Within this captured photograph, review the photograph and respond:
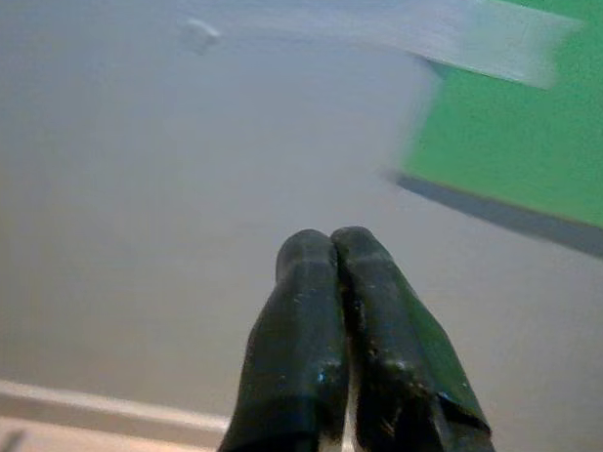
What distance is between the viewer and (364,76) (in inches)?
12.18

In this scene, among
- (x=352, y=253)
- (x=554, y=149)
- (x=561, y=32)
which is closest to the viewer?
(x=352, y=253)

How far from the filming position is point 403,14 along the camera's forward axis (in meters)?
0.281

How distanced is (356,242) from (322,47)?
0.840ft

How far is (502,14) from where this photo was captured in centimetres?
27.1

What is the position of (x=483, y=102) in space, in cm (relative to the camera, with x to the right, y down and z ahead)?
(14.2, -9.6, 30.8)

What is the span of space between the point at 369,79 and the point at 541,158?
6.31 inches

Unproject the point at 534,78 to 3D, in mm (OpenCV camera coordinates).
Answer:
(173, -110, 293)

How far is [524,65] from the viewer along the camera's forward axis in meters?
0.289

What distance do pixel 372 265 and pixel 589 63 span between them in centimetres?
31.0

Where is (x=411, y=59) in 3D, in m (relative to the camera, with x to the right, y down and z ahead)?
(0.083, -0.126, 0.297)

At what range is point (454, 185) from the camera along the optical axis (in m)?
0.356

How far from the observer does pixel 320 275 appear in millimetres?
70

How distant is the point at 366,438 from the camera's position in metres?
0.063

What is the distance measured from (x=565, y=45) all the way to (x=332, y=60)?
0.164m

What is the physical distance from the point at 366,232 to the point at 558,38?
0.280 meters

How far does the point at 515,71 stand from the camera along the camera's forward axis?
0.292 metres

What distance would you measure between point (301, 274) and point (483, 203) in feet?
1.115

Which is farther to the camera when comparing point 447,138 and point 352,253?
point 447,138

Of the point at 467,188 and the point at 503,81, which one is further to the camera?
the point at 467,188

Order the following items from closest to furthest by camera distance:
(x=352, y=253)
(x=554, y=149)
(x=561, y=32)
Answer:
(x=352, y=253), (x=561, y=32), (x=554, y=149)

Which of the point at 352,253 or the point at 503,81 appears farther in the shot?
the point at 503,81

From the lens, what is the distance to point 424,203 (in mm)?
372
